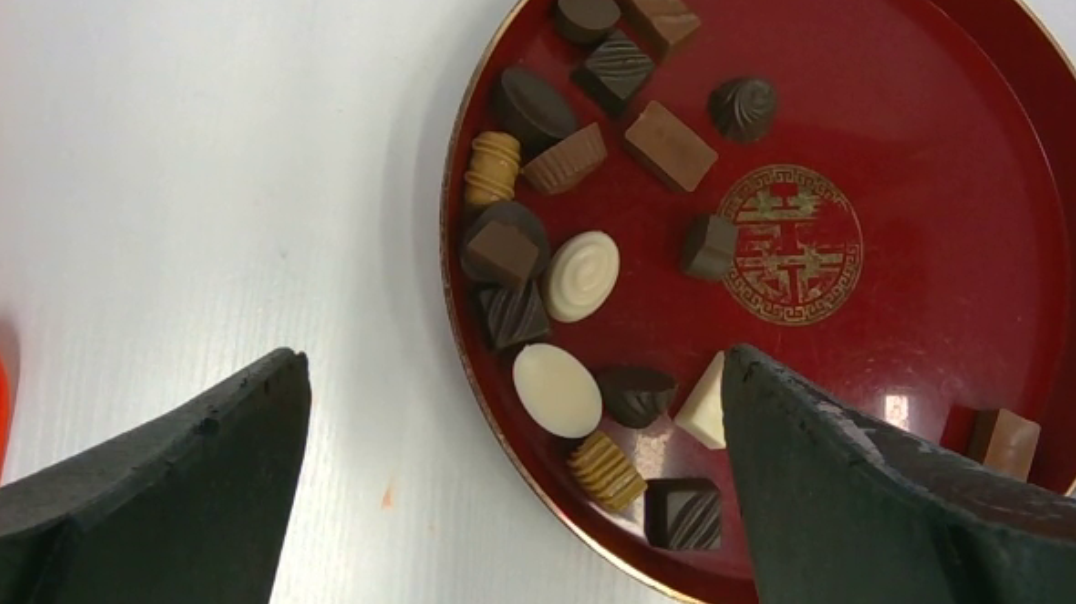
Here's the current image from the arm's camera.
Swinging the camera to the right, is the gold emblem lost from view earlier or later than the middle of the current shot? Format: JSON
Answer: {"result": "later"}
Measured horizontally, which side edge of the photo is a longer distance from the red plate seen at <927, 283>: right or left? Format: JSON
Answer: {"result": "left"}
